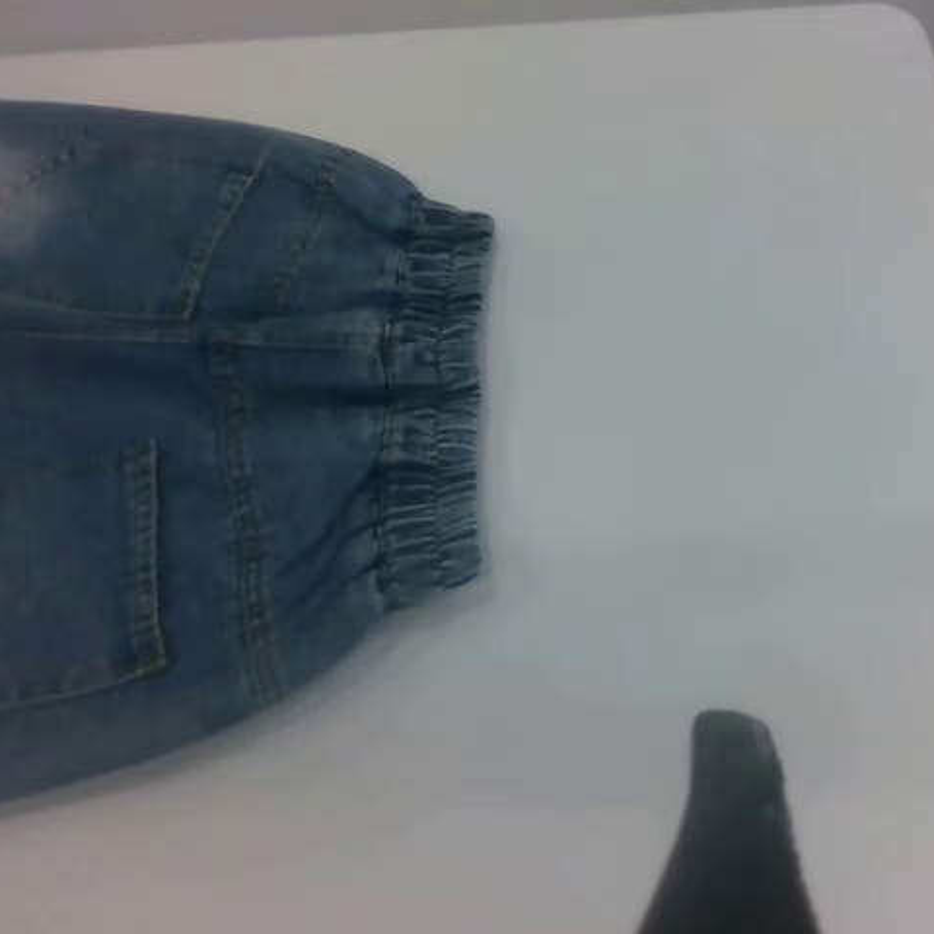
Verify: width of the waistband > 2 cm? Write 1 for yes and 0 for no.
1
